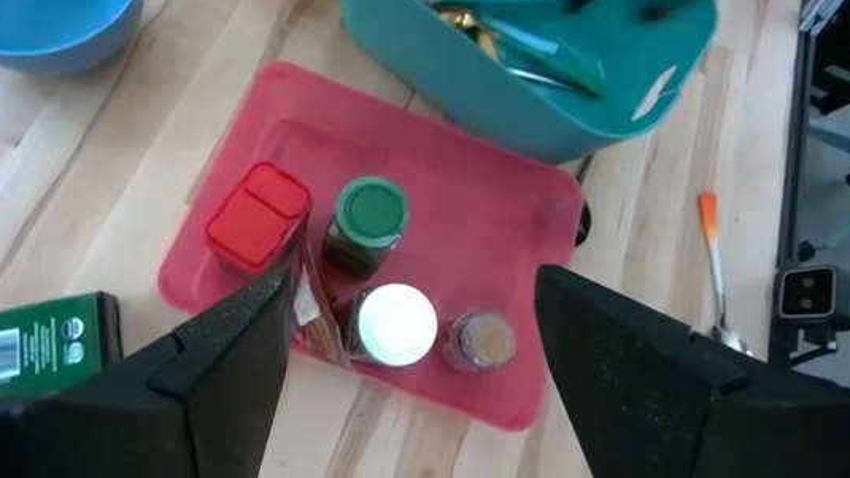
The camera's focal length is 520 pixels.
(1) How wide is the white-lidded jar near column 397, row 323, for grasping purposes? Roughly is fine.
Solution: 48 mm
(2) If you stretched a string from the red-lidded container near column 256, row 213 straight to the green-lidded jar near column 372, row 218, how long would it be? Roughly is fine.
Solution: 73 mm
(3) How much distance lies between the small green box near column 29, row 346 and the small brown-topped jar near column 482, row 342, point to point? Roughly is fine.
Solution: 289 mm
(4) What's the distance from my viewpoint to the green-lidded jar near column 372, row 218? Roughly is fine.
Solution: 300 mm
